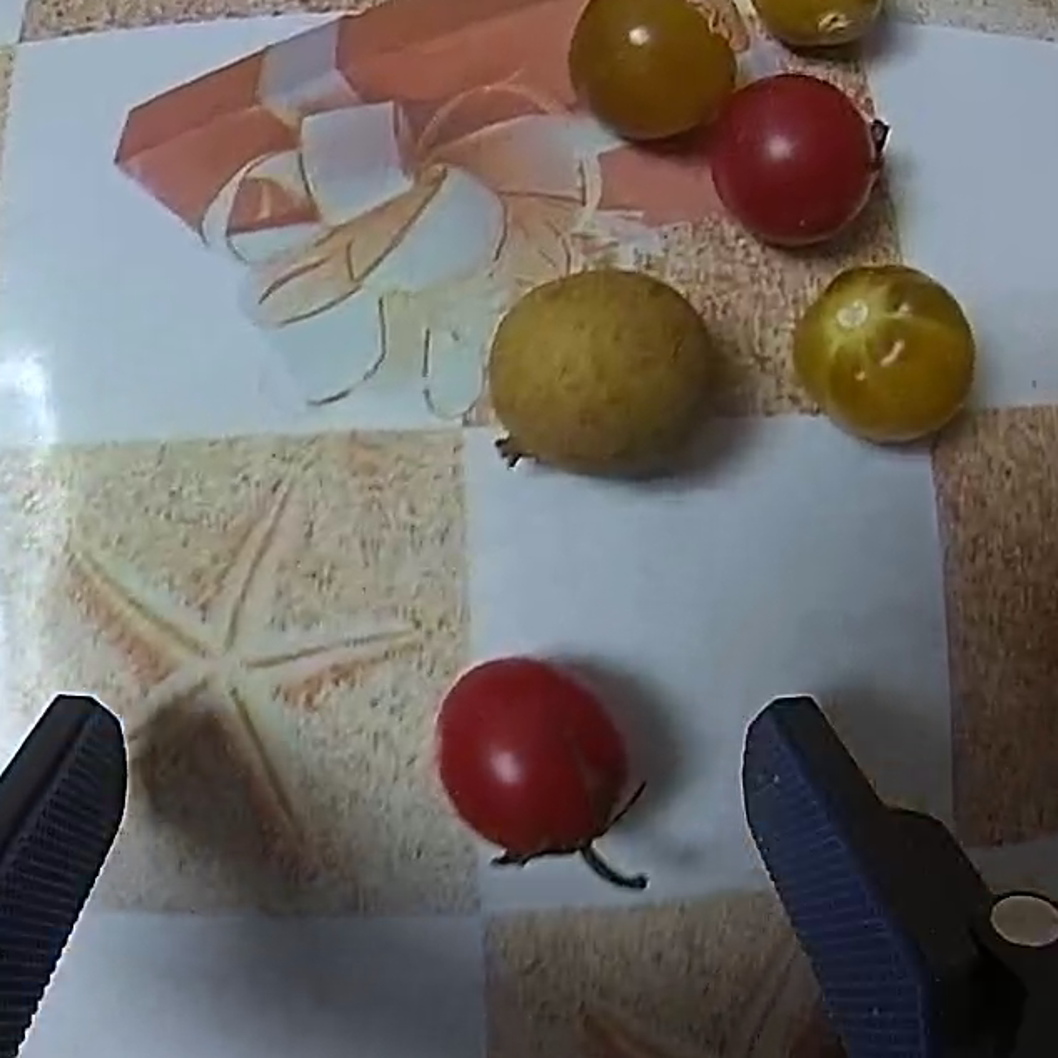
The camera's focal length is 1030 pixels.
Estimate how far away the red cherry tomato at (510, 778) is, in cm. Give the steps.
Actual size ≈ 2.1 cm
Edge pixels: (444, 785), (628, 766)
Size in the image = sqrt((628 - 444)^2 + (785 - 766)^2) = 185 px
Depth = focal length * actual size / size in the image = 1030 * 2.1 / 185 = 11.7 cm
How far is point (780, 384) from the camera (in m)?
0.136
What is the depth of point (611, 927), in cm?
12.2
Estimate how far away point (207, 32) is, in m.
0.145
